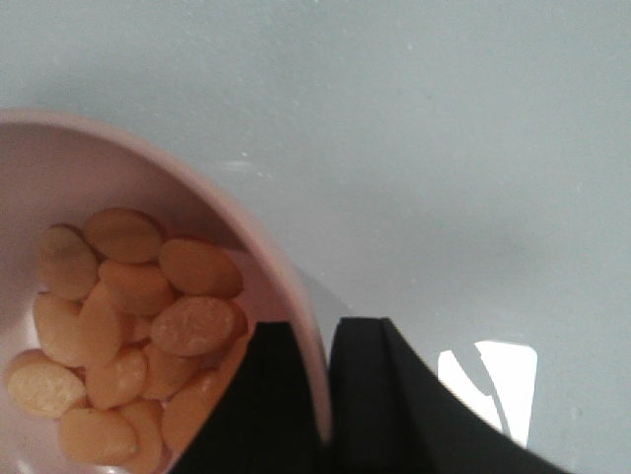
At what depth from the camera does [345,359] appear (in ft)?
0.33

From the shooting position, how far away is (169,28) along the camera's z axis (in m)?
0.17

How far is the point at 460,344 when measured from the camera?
16.2 centimetres

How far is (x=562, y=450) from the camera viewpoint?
15.9 centimetres

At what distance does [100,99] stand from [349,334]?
0.418ft

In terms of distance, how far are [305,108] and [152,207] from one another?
0.198 feet

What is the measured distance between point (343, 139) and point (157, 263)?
7.2 centimetres

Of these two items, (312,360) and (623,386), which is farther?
(623,386)

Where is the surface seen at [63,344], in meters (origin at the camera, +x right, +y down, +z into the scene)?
(-0.076, 0.036, 0.151)

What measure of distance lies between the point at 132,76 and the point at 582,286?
16.6 cm

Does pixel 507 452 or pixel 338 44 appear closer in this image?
pixel 507 452

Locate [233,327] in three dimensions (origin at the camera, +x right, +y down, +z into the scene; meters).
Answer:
(-0.024, 0.030, 0.146)

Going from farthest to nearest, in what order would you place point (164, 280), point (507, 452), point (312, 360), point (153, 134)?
point (153, 134)
point (164, 280)
point (312, 360)
point (507, 452)

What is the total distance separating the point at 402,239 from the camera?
0.16 metres

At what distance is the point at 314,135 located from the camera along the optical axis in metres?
0.16

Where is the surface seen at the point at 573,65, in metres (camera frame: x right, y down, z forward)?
(0.081, -0.049, 0.151)

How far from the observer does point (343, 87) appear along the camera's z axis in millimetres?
162

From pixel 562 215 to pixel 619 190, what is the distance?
18mm

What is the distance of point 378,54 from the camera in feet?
0.52

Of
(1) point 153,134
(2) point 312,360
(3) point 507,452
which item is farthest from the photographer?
(1) point 153,134

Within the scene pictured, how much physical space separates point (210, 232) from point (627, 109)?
13.2 cm

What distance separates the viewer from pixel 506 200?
0.514 feet

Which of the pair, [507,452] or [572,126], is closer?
[507,452]
